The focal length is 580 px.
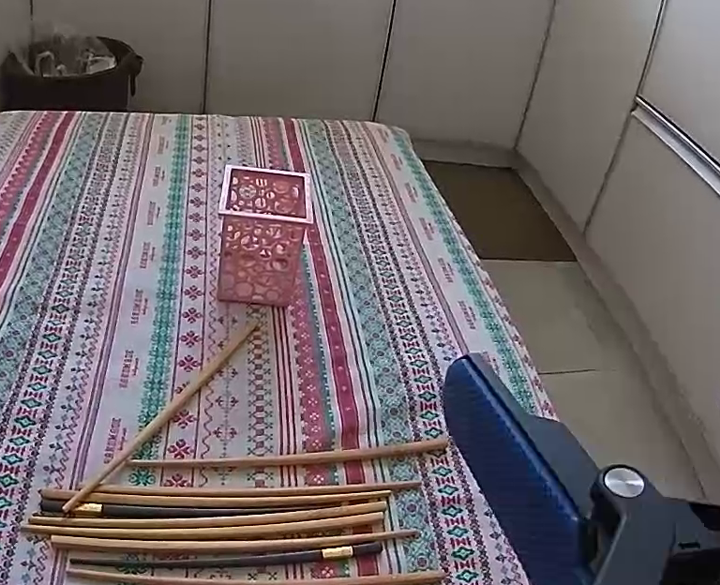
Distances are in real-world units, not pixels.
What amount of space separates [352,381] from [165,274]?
0.669ft

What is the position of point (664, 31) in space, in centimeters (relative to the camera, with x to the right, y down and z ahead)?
(58.6, -42.9, 87.5)

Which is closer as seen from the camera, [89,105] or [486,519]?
[486,519]

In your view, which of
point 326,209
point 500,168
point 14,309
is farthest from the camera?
point 500,168

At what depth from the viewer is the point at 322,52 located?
1.192 metres

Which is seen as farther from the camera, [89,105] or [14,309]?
[89,105]

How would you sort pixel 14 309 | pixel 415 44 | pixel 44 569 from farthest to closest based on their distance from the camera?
pixel 415 44, pixel 14 309, pixel 44 569

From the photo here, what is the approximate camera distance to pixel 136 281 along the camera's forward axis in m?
0.503

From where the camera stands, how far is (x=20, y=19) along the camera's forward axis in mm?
921

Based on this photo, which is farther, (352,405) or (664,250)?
(664,250)

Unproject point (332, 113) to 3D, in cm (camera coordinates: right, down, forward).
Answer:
(-5.7, -41.2, 130.1)

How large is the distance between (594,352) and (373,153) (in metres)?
0.605

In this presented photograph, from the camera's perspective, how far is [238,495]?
0.372 meters

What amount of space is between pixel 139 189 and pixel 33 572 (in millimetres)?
440

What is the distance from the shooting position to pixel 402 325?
54.3 cm

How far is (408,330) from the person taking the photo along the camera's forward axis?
1.770 feet

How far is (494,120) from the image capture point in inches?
55.22

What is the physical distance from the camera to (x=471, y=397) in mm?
115

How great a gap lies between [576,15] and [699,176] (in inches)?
20.41

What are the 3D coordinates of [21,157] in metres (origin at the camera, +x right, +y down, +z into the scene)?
(-0.404, -0.158, 0.595)

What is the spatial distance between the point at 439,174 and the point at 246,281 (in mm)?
1010

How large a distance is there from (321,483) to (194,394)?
121mm

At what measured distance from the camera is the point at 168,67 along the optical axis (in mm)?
1139
